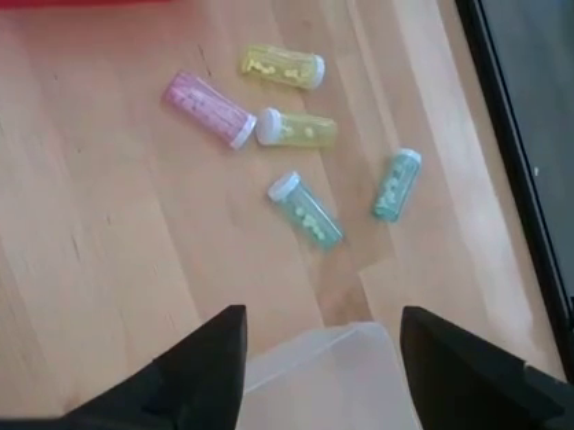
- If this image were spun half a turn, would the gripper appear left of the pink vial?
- yes
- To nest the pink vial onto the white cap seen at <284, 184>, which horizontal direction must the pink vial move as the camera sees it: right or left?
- right
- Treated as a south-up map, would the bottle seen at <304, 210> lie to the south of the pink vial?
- no
